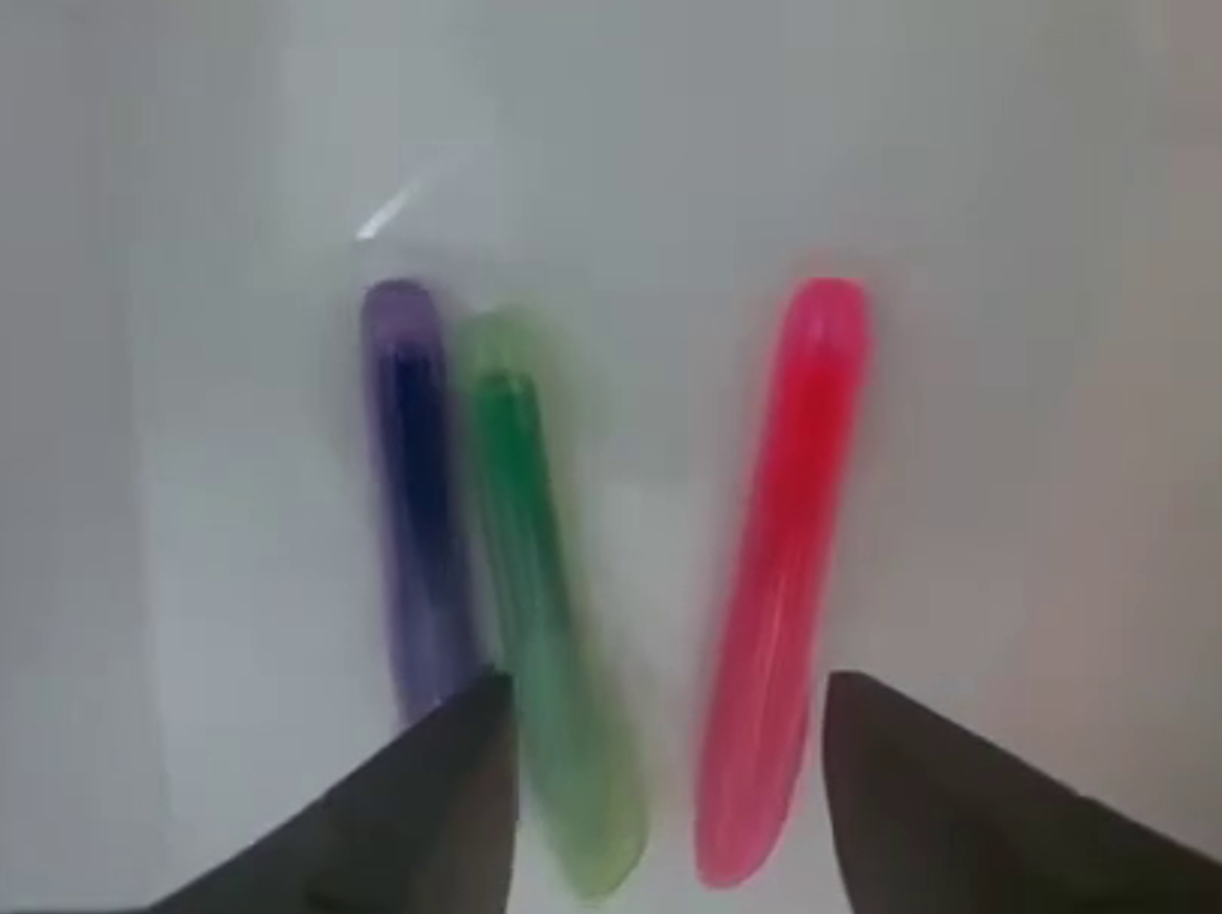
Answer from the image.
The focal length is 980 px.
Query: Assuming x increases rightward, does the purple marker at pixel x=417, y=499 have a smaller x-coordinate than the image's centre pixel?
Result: yes
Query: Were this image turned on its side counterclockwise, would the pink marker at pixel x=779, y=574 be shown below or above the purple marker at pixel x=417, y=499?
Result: above
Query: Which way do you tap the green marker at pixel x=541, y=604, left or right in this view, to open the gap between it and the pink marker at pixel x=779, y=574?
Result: left
